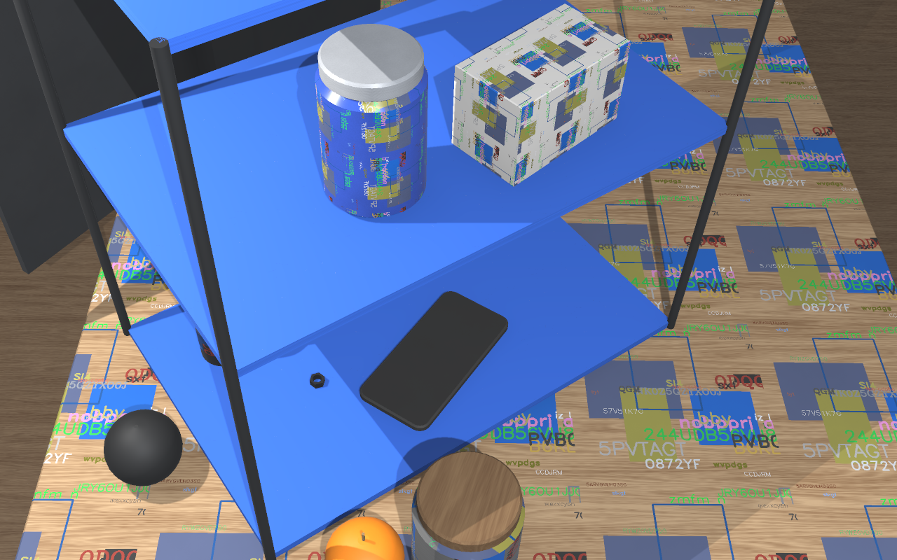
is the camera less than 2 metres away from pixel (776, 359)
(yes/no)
yes
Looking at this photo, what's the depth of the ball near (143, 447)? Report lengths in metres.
The distance between the camera and the ball near (143, 447) comes out to 0.870 metres.
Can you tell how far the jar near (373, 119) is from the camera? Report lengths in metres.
The distance between the camera and the jar near (373, 119) comes out to 0.691 metres.
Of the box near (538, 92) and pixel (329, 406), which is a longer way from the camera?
For the box near (538, 92) versus pixel (329, 406), the deeper object is pixel (329, 406).
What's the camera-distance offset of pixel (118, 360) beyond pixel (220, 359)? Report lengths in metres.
Measured from the camera, pixel (118, 360) sits behind pixel (220, 359) by 0.350 metres.
